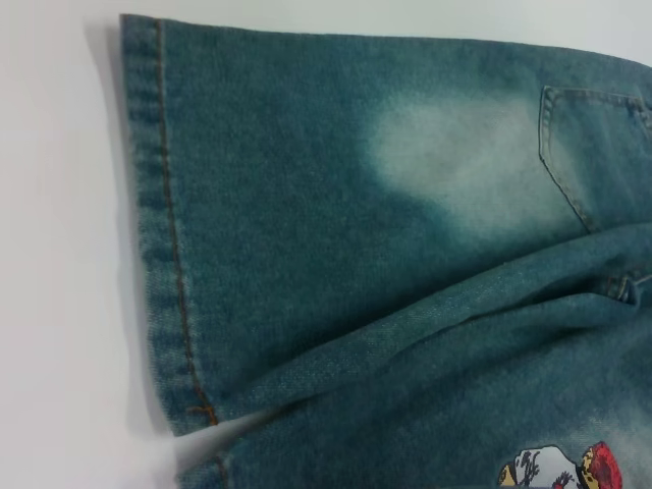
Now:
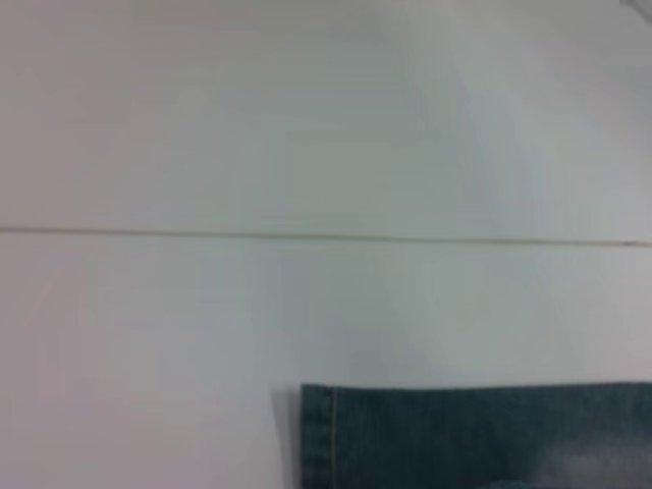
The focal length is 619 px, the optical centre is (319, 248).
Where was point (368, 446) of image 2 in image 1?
[203, 83]
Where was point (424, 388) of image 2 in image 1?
[268, 33]
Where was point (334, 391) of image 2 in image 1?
[162, 26]
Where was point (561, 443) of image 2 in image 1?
[406, 92]
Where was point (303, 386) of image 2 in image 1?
[122, 16]
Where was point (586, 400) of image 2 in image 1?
[435, 55]
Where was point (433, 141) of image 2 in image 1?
out of view
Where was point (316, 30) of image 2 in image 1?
out of view
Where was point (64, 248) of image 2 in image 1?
out of view
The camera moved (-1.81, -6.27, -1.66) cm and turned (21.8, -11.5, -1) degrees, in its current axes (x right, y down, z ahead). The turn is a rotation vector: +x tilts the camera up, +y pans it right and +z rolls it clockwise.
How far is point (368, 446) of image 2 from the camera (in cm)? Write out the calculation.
Same point in image 1: (203, 83)
Lens distortion: small
Corrected for the turn = (203, 83) rotated by (-21.8, 11.5, 1) degrees = (332, 323)
Shift in y = 323 − 446 = -123 px
Pixels from centre = 323 − 248 = 75 px
Depth = (focal length × move down − pixels from centre × move ahead) ÷ shift = (619 × (-6.27) − 75 × (-1.66)) ÷ (-123) = (-3881.13 − (-124.5)) ÷ (-123) = -3756.63 ÷ (-123) = 30.5 cm
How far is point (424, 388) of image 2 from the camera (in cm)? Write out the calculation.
Same point in image 1: (268, 33)
Lens distortion: small
Corrected for the turn = (268, 33) rotated by (-21.8, 11.5, 1) degrees = (395, 277)
Shift in y = 277 − 388 = -111 px
Pixels from centre = 277 − 248 = 29 px
Depth = (focal length × move down − pixels from centre × move ahead) ÷ shift = (619 × (-6.27) − 29 × (-1.66)) ÷ (-111) = (-3881.13 − (-48.14)) ÷ (-111) = -3832.99 ÷ (-111) = 34.5 cm
